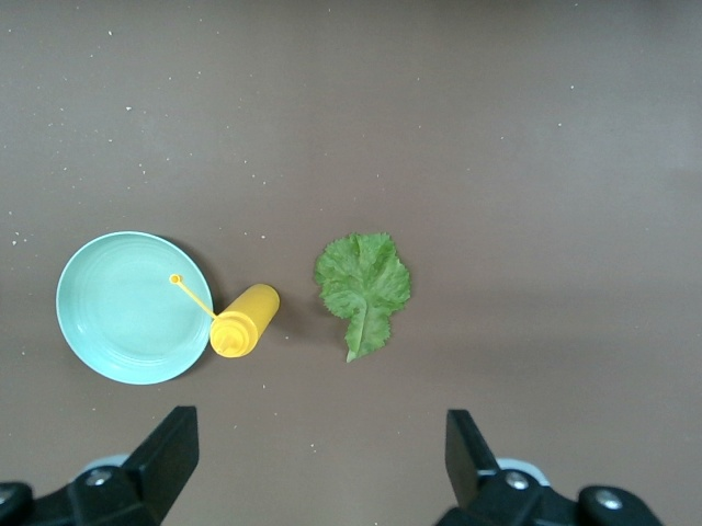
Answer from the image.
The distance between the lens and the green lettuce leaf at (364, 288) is 0.539 metres.
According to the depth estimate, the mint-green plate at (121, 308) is 0.550 metres from the camera.
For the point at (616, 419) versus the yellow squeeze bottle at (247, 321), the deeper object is the point at (616, 419).
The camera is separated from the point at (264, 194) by 0.535 metres.
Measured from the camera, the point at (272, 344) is 0.565 metres away.
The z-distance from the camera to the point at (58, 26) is 0.506 metres.
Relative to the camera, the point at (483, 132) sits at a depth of 0.523 metres.
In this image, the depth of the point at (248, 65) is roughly 0.511 metres.
